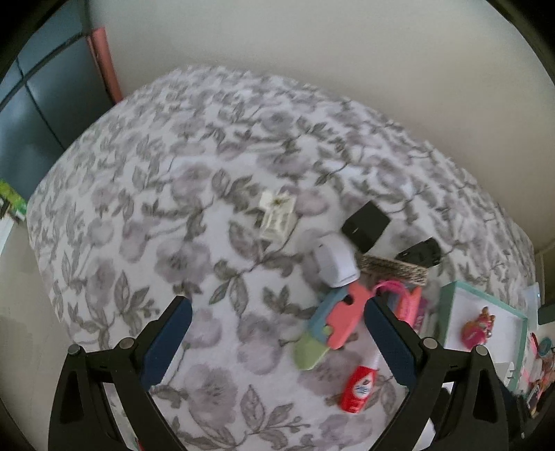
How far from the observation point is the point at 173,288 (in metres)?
0.212

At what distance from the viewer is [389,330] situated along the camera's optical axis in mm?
79

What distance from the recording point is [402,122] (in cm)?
37.7

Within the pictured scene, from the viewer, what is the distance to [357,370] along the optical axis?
6.87 inches

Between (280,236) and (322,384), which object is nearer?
(322,384)

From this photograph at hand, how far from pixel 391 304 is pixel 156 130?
0.475 m

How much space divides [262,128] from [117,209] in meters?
0.267

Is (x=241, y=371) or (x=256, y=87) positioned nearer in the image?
(x=241, y=371)

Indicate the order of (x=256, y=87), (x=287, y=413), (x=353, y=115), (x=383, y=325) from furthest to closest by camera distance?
(x=256, y=87) > (x=353, y=115) > (x=287, y=413) > (x=383, y=325)

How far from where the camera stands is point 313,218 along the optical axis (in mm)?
255

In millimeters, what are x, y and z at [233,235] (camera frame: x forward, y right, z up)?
(241, -49, 4)

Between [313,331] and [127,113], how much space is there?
60.7 centimetres

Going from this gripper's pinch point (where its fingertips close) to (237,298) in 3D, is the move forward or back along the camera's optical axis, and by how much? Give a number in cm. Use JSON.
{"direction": "forward", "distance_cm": 8.1}

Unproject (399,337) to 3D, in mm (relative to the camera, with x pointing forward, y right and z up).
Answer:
(70, 51, -41)

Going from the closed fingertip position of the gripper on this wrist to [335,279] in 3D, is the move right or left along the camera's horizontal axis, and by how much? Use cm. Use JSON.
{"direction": "right", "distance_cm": 5.3}

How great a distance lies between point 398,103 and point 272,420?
59.5cm

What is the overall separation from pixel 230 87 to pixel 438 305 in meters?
0.572

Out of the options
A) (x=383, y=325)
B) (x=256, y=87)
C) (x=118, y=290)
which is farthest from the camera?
(x=256, y=87)

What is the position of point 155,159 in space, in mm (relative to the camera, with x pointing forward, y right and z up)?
(294, -199, 131)

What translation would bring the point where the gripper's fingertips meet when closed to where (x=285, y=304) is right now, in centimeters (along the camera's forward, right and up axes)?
(8.1, 0.9, -3.3)

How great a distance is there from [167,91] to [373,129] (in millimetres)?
516

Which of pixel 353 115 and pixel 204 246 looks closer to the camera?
pixel 204 246

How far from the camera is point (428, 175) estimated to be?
0.989 feet

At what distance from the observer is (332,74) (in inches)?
15.02

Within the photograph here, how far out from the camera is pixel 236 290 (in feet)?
0.705

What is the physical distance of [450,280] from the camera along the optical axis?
223mm

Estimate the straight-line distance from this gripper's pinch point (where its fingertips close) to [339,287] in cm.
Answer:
9.8
